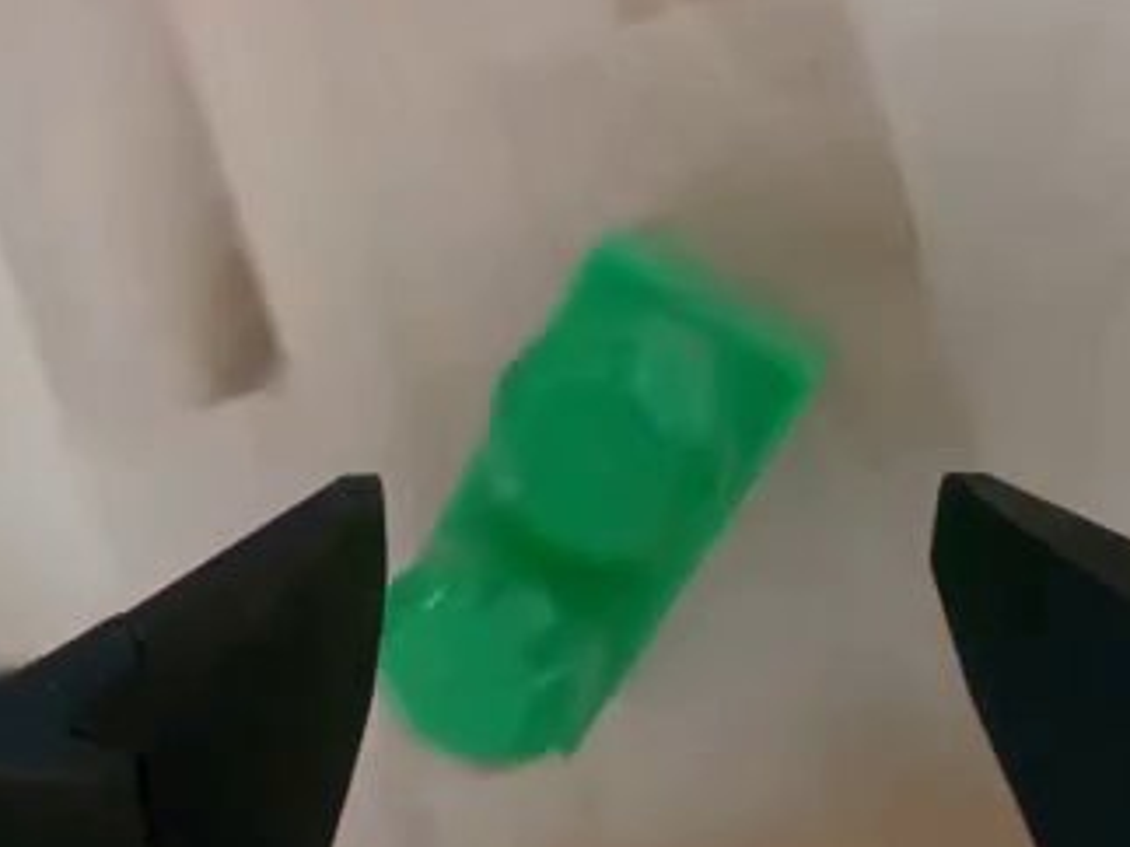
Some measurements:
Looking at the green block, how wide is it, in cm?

2.8

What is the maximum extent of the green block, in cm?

6.3

